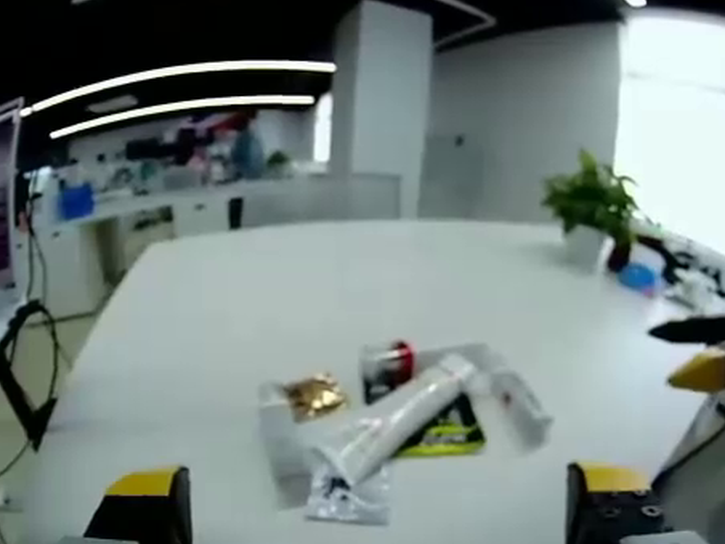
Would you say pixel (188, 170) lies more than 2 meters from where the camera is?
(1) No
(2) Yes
2
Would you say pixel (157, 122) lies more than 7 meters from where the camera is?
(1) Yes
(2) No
2
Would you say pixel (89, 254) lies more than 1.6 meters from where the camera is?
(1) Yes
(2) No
1
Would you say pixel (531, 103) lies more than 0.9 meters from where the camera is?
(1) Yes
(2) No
1
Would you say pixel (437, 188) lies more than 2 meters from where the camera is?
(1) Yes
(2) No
1
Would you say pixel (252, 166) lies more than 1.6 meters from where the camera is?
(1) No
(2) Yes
2
